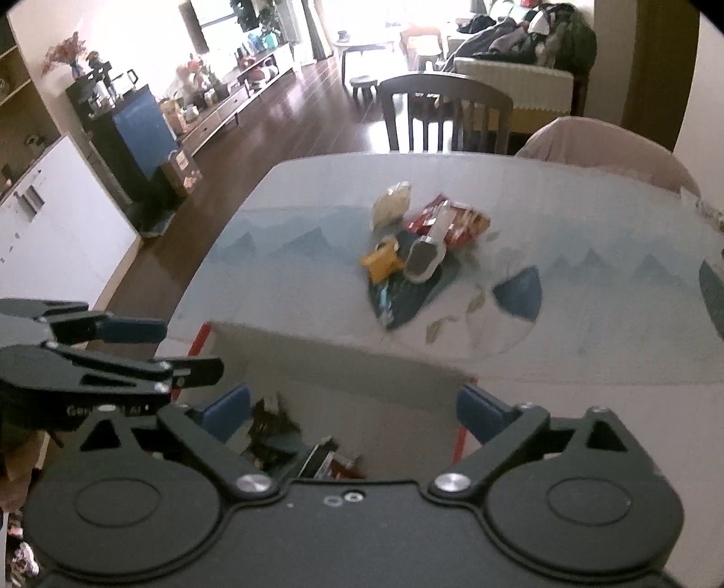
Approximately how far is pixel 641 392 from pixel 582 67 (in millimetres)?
1976

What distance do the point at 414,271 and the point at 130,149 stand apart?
2134 mm

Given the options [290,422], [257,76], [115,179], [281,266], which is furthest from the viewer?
[257,76]

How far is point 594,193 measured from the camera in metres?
0.499

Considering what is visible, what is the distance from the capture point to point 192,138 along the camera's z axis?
2.154 metres

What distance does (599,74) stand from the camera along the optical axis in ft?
3.992

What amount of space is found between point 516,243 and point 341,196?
31.3 centimetres

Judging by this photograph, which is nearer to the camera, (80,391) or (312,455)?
(80,391)

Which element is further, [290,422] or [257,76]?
[257,76]

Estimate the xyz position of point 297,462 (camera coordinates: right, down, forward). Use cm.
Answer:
(-6.3, 16.1, 32.7)

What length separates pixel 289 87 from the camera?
3.276m

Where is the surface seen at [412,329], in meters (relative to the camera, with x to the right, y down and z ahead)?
(0.068, 0.023, 0.417)

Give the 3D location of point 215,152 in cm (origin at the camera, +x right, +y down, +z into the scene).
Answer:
(-123.2, -137.5, 251.2)

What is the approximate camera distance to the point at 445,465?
0.314 m

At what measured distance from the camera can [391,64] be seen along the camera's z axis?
2.811 m

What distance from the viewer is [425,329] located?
41.3 cm

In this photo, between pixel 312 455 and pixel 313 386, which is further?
pixel 313 386

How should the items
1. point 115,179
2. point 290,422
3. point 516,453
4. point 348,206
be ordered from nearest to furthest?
point 516,453 < point 290,422 < point 348,206 < point 115,179

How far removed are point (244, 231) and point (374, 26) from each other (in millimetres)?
4129

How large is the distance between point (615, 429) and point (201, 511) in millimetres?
98

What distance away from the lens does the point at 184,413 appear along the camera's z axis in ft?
0.279

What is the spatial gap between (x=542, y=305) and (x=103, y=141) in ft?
7.933

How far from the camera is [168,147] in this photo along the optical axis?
191.6 centimetres
